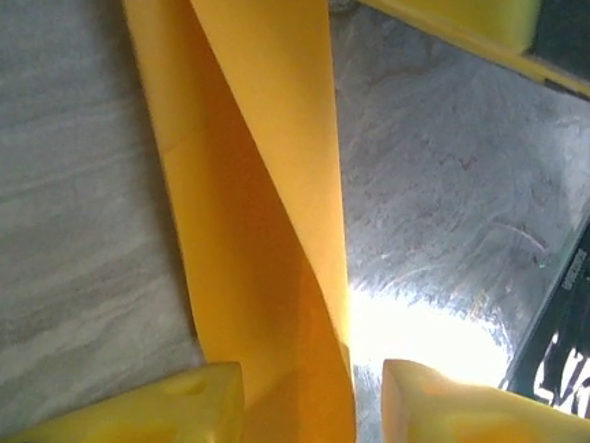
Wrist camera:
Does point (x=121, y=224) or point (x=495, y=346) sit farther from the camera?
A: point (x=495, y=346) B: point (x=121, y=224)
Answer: A
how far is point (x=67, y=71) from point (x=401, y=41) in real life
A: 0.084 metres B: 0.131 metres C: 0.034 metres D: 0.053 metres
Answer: A
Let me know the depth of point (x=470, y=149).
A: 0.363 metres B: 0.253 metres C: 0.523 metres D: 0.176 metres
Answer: D
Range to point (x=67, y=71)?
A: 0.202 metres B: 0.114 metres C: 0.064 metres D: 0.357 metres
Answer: C
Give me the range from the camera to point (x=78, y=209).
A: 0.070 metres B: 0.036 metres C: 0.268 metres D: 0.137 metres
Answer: A
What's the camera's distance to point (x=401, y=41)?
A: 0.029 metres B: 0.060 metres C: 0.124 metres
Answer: C
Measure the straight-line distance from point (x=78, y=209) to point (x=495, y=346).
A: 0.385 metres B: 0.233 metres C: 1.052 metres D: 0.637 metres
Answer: B
